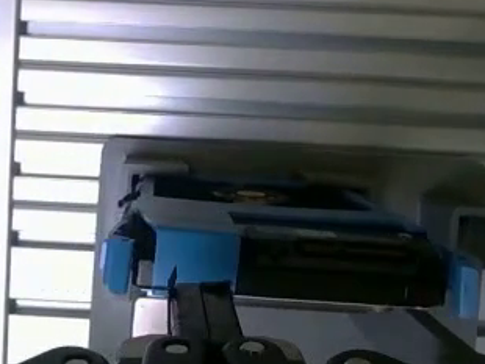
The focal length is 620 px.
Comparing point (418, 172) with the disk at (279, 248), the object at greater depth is point (418, 172).
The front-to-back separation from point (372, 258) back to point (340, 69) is 6 inches.
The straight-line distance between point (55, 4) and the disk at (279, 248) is 8 inches.
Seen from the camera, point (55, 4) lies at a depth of 13 inches.
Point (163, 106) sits 14 inches from the camera.
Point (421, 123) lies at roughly 14 inches from the camera.
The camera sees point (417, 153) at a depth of 14 inches.
